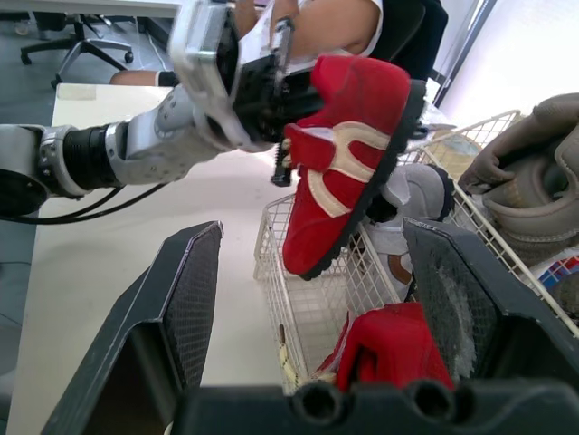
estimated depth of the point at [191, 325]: 2.9 in
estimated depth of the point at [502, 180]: 9.2 in
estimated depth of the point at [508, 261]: 9.1 in
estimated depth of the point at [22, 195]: 11.8 in
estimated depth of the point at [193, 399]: 2.0 in
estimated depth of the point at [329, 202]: 8.2 in
